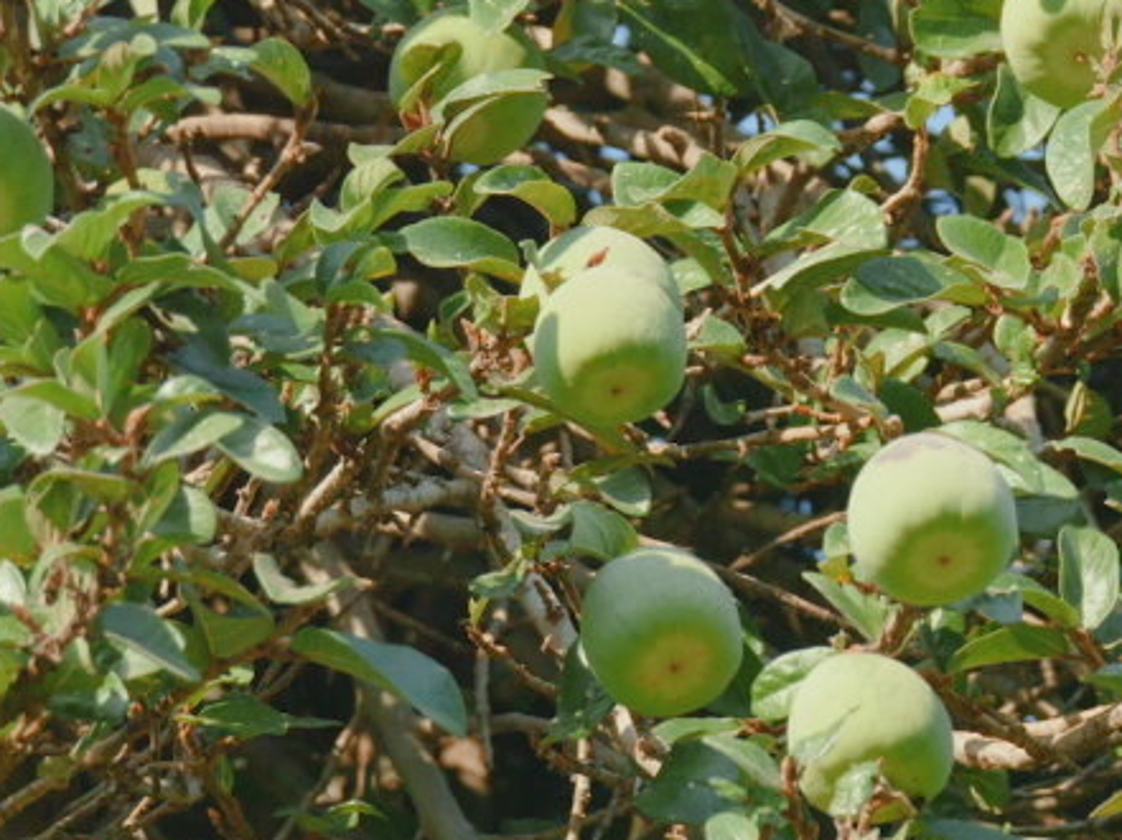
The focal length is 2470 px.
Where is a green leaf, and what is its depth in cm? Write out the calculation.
Pixel: (387, 673)
Endpoints: (298, 632), (464, 708)
Size in pixels = sqrt((464 - 298)^2 + (708 - 632)^2) = 183 px
True size: about 5.2 cm
Depth = focal length * true size / size in pixels = 2470 * 5.2 / 183 = 70.2 cm
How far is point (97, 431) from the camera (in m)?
0.66
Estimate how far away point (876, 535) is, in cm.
73.6
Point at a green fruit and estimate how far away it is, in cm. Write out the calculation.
Pixel: (932, 520)
Endpoints: (884, 449), (980, 591)
Size in pixels = sqrt((980 - 884)^2 + (591 - 449)^2) = 171 px
True size: about 5.1 cm
Depth = focal length * true size / size in pixels = 2470 * 5.1 / 171 = 73.7 cm
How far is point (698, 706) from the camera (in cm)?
78.1
